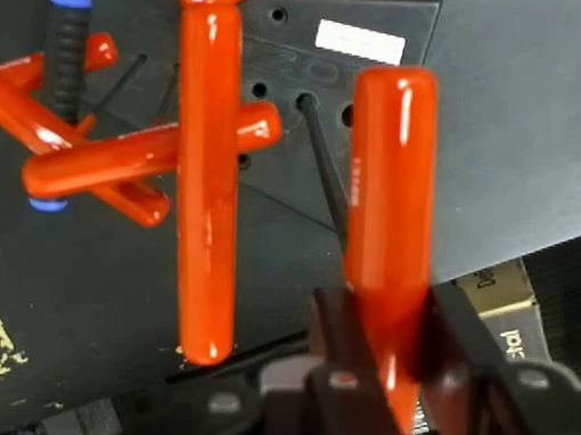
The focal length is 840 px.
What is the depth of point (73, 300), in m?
0.52
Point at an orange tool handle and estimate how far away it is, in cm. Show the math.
Position in the image: (392, 137)
Edge pixels: (347, 249), (430, 254)
Span in the image = sqrt((430 - 347)^2 + (254 - 249)^2) = 83 px
Physical span ≈ 1.6 cm
Distance = focal length * physical span / span in the image = 840 * 1.6 / 83 = 16.2 cm
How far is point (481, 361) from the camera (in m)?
0.13
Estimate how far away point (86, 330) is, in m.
0.52
